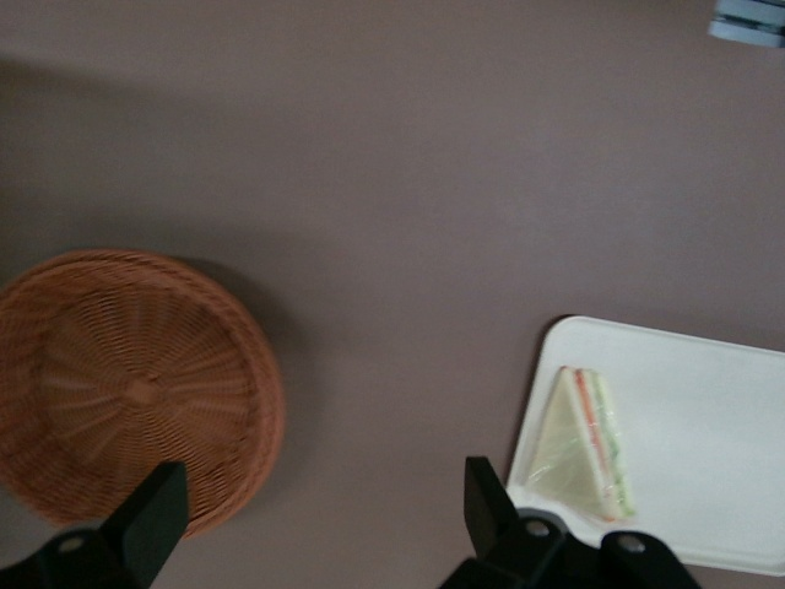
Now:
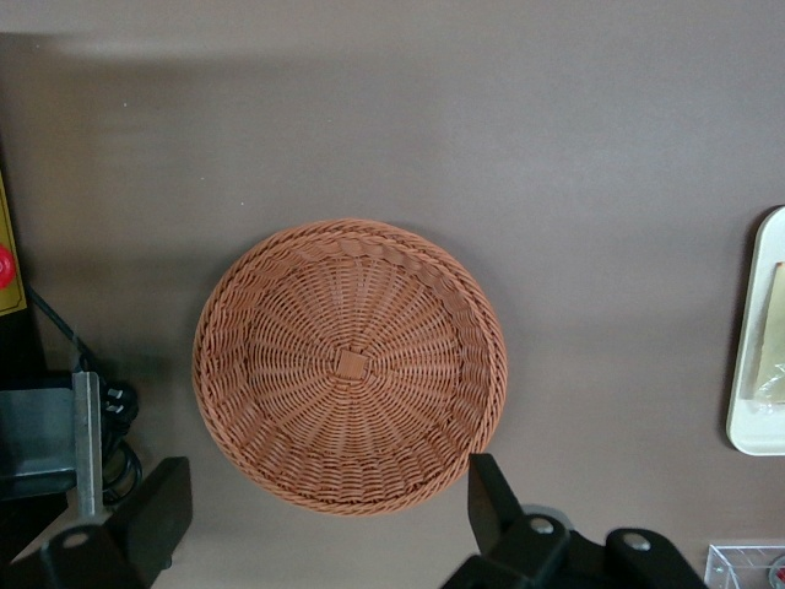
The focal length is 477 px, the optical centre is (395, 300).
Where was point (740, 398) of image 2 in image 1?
[516, 484]
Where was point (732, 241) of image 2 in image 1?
[525, 339]
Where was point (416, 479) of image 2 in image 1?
hidden
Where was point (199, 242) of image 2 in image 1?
[5, 242]
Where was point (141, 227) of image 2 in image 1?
out of view
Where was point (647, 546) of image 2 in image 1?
on the gripper
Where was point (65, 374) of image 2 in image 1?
out of view
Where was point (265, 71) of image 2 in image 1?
[98, 92]
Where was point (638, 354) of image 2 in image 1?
[427, 428]
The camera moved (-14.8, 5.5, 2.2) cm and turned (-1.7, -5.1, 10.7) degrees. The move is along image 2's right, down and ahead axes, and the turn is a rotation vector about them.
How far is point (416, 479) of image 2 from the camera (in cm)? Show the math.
Same point in image 1: hidden, so can't triangulate
Depth by eye: about 47.9 cm
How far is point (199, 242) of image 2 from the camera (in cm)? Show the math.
Same point in image 1: (5, 242)
Lens distortion: small
Corrected for the turn = (5, 242) rotated by (1.7, 5.1, -10.7) degrees = (66, 297)
Parallax in x = 66 - 199 = -133 px
Pixels from centre = 66 - 395 = -329 px
Depth = (focal length * move right - pixels from centre * move ahead) / parallax = (477 * (-14.8) - (-329) * 2.2) / (-133) = (-7059.6 - (-723.8)) / (-133) = -6335.8 / (-133) = 47.6 cm
